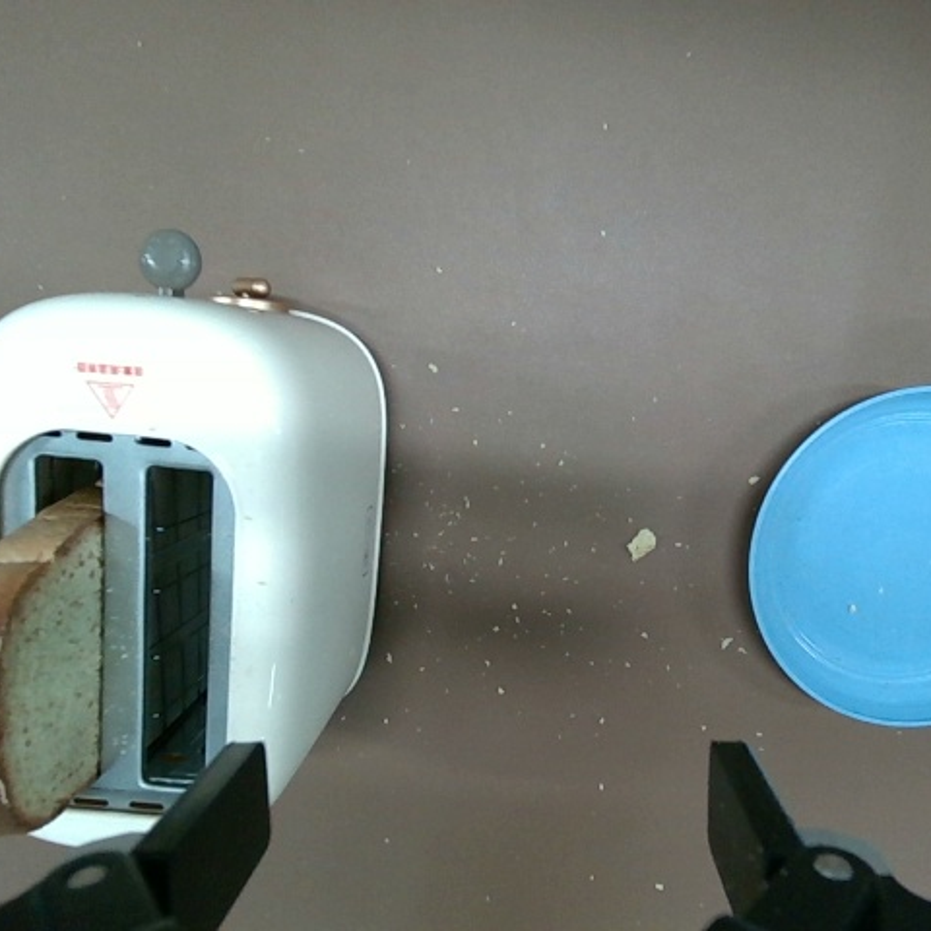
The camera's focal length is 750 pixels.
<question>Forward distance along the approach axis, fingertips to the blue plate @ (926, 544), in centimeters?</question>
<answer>27.8 cm</answer>
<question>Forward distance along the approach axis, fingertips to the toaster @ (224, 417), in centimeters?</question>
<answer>11.3 cm</answer>
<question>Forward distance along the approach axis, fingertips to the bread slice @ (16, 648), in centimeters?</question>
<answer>7.1 cm</answer>
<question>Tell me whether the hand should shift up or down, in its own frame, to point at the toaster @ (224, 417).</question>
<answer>up</answer>
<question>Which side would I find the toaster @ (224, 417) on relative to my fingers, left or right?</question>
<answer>left</answer>
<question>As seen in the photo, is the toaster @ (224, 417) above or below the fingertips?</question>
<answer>above</answer>
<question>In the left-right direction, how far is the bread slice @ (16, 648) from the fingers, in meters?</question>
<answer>left 0.154 m</answer>
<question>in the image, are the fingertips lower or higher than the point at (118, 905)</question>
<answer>higher</answer>
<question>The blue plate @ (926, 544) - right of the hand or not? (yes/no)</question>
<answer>yes</answer>
